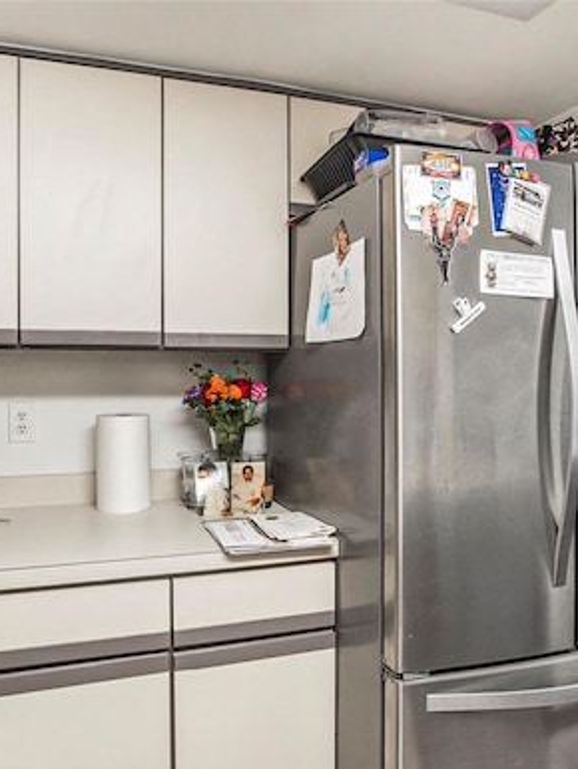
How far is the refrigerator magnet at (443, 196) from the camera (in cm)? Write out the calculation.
Edges: (402, 199), (477, 199)
Real size ≈ 16.1 cm
Size in the image = 477 - 402 = 75 px
Focal length ≈ 690 px
Depth = focal length * real size / size in the image = 690 * 16.1 / 75 = 148.1 cm
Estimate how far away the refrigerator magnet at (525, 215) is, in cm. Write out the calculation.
Edges: (529, 179), (520, 240)
Real size ≈ 13.6 cm
Size in the image = sqrt((529 - 520)^2 + (240 - 179)^2) = 62 px
Depth = focal length * real size / size in the image = 690 * 13.6 / 62 = 151.4 cm
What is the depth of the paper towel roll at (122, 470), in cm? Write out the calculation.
Edges: (122, 414), (122, 515)
Real size ≈ 29.7 cm
Size in the image = 515 - 414 = 101 px
Depth = focal length * real size / size in the image = 690 * 29.7 / 101 = 202.9 cm
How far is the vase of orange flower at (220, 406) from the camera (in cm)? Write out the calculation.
Edges: (234, 362), (234, 460)
Real size ≈ 29.6 cm
Size in the image = 460 - 362 = 98 px
Depth = focal length * real size / size in the image = 690 * 29.6 / 98 = 208.4 cm
